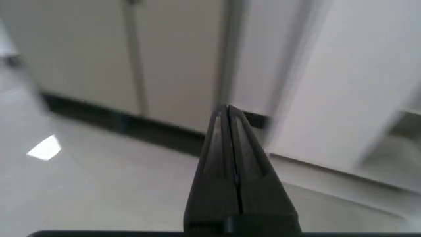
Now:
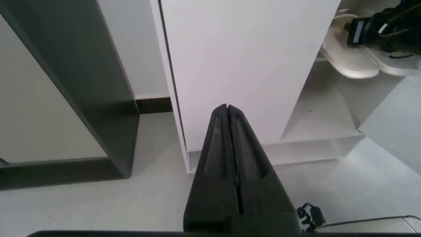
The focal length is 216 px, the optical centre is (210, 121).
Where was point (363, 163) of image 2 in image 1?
out of view
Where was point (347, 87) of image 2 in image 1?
out of view
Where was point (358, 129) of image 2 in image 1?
out of view
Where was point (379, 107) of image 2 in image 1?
out of view
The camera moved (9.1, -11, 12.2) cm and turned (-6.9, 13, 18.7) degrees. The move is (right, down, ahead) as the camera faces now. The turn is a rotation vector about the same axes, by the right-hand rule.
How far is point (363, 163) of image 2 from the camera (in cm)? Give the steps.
Same point in image 1: out of view, so can't triangulate
Depth by eye ≈ 52.9 cm
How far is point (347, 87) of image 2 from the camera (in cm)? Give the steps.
Same point in image 1: out of view, so can't triangulate
Depth by eye ≈ 47.9 cm
